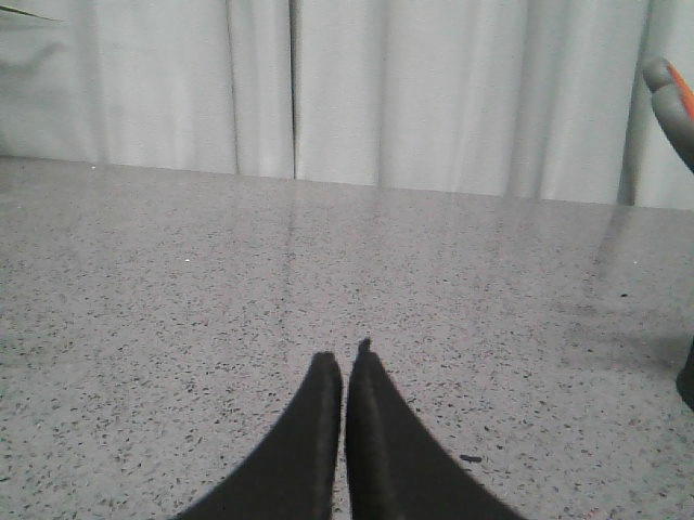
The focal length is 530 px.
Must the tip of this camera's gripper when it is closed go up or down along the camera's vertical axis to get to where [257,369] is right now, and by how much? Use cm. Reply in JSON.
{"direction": "down", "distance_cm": 3.7}

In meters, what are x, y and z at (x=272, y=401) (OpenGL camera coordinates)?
(-0.037, -0.079, -0.261)

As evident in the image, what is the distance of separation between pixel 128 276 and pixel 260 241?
0.385 ft

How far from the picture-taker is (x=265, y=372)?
0.284 meters

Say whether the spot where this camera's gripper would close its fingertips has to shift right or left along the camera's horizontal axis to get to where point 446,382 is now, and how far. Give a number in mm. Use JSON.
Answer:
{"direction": "right", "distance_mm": 53}

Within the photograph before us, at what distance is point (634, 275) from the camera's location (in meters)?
0.447

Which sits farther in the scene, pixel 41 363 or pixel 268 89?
pixel 268 89

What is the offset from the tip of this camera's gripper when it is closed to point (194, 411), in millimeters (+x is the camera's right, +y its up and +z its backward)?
(-71, -48, -135)

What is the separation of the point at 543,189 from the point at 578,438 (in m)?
0.458

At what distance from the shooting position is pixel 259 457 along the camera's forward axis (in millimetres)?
74

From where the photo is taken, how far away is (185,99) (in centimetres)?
64.2

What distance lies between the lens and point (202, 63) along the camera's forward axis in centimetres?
62.6

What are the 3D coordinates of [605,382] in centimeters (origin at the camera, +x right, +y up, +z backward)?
(14.2, -8.0, -29.7)

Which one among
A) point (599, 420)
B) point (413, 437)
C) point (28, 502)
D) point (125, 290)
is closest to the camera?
point (413, 437)

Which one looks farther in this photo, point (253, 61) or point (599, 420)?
point (253, 61)

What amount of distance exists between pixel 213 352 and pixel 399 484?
246 millimetres

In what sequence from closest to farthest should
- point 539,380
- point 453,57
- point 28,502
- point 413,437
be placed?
1. point 413,437
2. point 28,502
3. point 539,380
4. point 453,57

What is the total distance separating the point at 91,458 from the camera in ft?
0.723

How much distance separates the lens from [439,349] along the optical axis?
317 millimetres

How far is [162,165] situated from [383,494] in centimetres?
66.4

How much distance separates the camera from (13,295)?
1.134 feet

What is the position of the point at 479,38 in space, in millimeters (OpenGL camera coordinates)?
(147, 224, -601)

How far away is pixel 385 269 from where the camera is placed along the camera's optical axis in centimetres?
42.3

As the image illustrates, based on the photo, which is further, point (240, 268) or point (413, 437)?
point (240, 268)

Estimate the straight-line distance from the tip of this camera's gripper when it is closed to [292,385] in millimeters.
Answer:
166

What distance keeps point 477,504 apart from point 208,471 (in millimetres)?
181

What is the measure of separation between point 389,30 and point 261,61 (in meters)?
0.152
